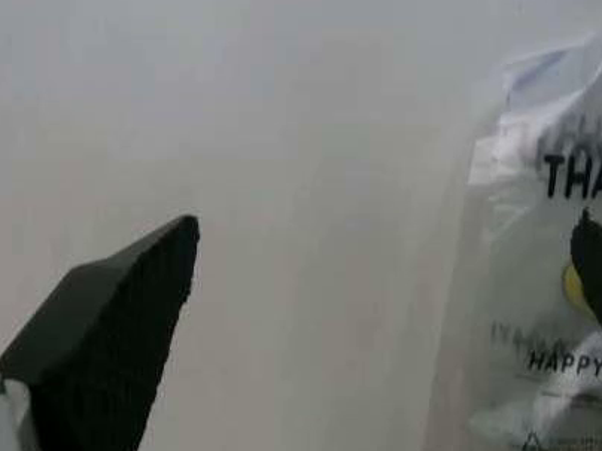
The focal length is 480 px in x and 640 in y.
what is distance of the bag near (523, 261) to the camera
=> ~43.2cm
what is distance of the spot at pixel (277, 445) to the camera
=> ~57.4cm
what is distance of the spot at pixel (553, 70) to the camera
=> ~42.7cm
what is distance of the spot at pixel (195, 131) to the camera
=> ~51.6cm
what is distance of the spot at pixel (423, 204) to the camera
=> ~48.6cm
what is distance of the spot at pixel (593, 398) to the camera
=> ~43.8cm
